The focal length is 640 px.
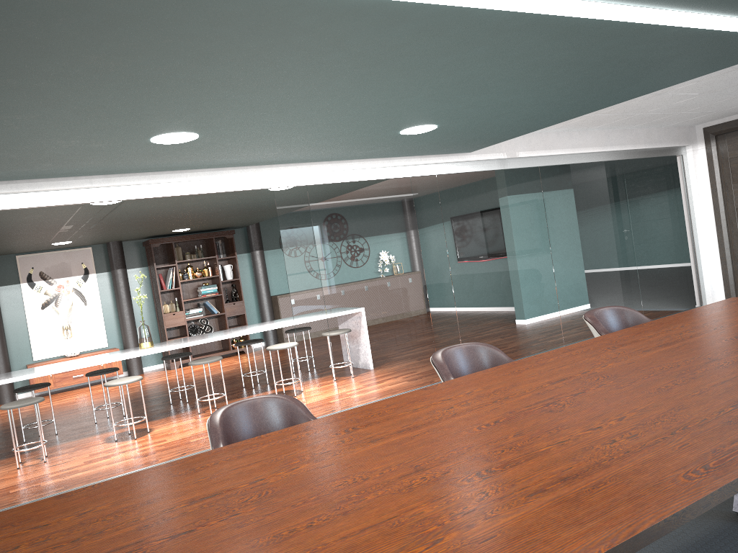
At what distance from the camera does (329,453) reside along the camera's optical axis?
1900 mm

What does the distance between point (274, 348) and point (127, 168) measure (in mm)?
2704

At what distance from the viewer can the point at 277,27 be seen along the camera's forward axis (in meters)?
2.03

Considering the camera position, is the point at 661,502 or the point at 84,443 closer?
the point at 661,502

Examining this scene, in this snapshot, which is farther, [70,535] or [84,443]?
[84,443]

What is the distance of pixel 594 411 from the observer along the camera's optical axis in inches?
75.7

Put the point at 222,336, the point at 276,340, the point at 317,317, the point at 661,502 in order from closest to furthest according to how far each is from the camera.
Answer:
1. the point at 661,502
2. the point at 317,317
3. the point at 222,336
4. the point at 276,340

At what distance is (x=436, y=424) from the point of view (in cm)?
204

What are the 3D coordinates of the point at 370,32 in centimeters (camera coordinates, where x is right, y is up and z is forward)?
(1, 84, 221)

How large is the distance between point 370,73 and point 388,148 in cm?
207

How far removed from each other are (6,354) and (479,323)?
6.70 m

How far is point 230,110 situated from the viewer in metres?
2.97

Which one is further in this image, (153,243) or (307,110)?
(153,243)

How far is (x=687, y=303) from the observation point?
7.38m

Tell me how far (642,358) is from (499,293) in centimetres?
340

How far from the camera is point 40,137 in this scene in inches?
116

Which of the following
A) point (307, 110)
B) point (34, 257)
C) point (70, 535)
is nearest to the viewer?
point (70, 535)

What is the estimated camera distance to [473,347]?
319cm

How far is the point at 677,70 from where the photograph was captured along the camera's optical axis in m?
3.56

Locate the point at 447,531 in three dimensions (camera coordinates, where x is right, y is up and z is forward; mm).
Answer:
(156, -509, 1272)

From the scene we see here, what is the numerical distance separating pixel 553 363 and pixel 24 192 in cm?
328

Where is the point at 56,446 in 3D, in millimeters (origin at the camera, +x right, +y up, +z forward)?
(-2776, -1514, 5679)

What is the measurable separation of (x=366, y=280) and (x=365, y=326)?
1.23ft
